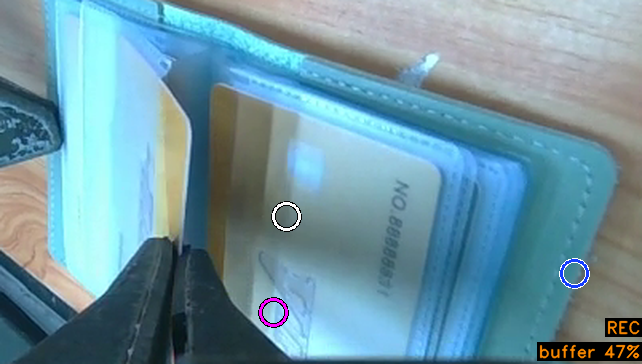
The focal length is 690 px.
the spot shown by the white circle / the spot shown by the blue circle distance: 58 mm.
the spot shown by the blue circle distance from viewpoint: 124 mm.
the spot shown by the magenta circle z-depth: 163 mm.
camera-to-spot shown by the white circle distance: 153 mm.
